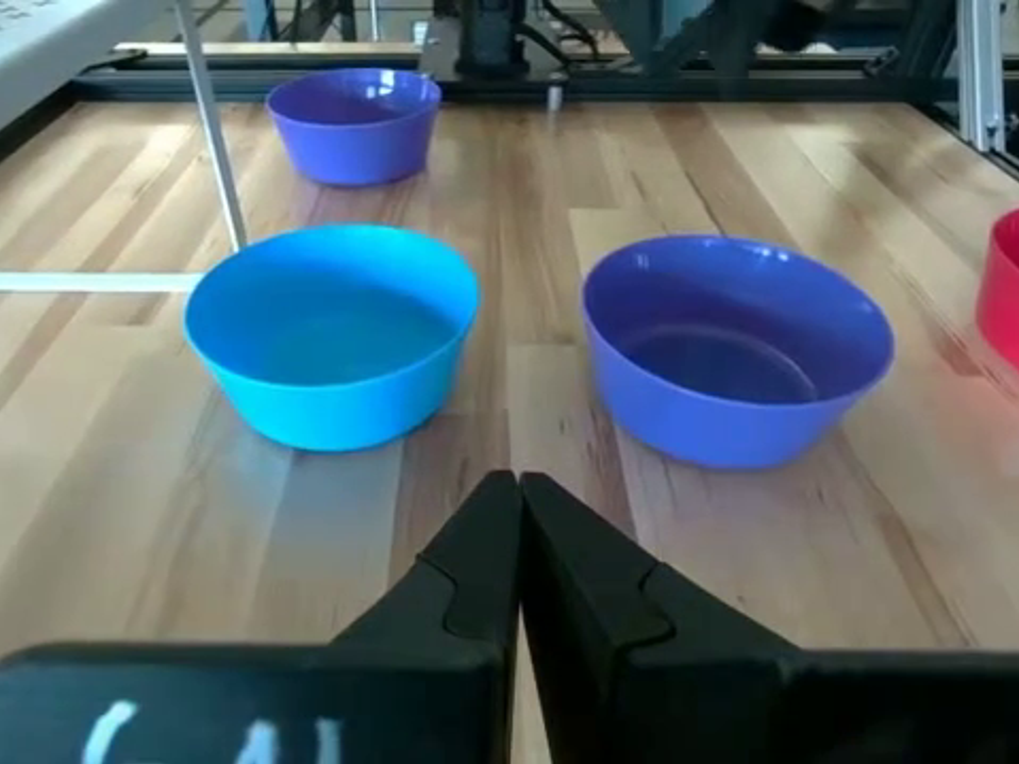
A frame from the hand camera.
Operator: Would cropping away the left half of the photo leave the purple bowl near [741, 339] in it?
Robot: yes
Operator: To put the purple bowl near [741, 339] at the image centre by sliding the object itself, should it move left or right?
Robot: left
